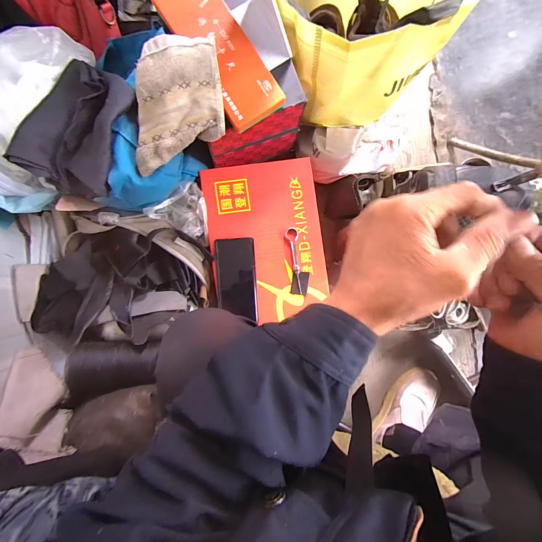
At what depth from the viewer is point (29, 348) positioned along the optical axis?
0.480 meters

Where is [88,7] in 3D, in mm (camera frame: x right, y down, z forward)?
(-323, -465, 500)

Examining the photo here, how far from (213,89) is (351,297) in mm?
365

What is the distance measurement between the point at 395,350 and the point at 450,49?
73.5 centimetres

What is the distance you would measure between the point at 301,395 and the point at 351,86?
1.557 ft

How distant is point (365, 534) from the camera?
0.644 feet

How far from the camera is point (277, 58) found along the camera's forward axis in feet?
1.412

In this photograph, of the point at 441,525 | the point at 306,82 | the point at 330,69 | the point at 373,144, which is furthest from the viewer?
the point at 373,144

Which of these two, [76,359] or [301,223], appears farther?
[301,223]

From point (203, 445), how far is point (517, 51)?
41.48 inches

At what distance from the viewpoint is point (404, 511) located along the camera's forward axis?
0.224 metres

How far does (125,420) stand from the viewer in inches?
16.75

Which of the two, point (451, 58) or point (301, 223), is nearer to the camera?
point (301, 223)

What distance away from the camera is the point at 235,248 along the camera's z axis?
53.1cm

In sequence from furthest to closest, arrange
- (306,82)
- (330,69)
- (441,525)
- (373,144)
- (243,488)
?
(373,144)
(306,82)
(330,69)
(441,525)
(243,488)

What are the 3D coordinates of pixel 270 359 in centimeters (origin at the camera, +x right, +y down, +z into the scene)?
(0.0, 6.5, 21.0)

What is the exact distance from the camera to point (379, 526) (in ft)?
0.671

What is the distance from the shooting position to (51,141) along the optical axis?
16.85 inches

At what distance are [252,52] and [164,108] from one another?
0.152 m

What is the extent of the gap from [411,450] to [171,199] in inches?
25.24

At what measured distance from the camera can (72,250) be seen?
0.540 m

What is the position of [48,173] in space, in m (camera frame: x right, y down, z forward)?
(-0.333, -0.144, 0.417)
